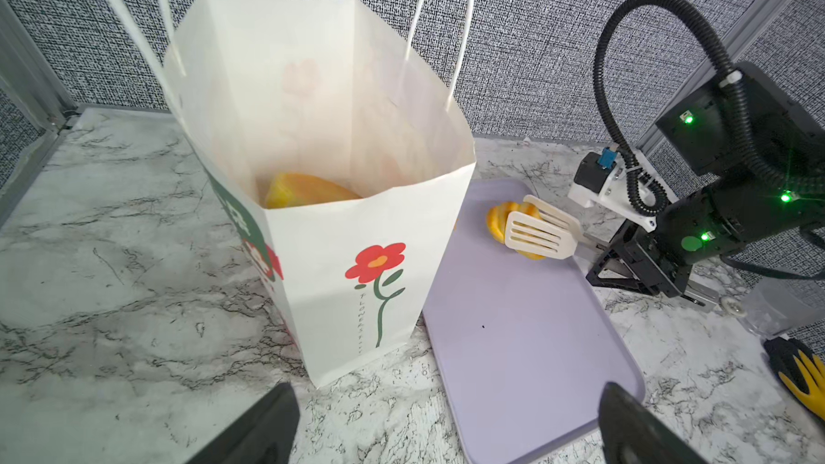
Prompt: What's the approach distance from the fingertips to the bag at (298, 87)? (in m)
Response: Roughly 0.245 m.

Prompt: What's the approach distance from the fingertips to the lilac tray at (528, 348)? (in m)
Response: Roughly 0.224 m.

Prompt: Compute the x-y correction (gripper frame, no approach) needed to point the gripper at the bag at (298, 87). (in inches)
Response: Move the gripper 5.2 in left and 2.5 in up.

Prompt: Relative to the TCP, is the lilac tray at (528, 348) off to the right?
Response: Yes.

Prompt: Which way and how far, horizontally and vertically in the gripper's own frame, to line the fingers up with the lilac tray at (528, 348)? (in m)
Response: It's 0.112 m right and 0.227 m down.

